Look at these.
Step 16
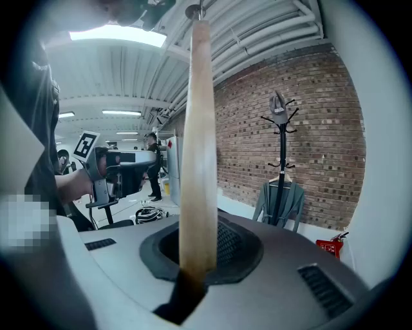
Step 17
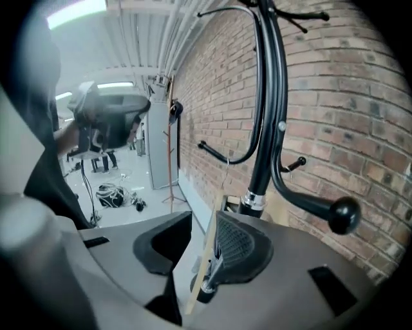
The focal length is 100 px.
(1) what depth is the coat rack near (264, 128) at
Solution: About 0.13 m
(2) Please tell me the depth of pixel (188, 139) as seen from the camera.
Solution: About 1.34 m
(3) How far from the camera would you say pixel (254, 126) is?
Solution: About 0.14 m
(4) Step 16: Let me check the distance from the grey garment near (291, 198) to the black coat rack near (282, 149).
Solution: About 0.51 m
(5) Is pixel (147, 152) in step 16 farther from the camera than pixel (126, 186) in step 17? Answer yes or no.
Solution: No
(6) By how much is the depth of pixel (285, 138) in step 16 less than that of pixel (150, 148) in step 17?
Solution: 0.76 m
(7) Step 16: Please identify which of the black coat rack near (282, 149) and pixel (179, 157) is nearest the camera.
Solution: The black coat rack near (282, 149)
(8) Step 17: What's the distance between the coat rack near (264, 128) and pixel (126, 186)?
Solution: About 2.40 m
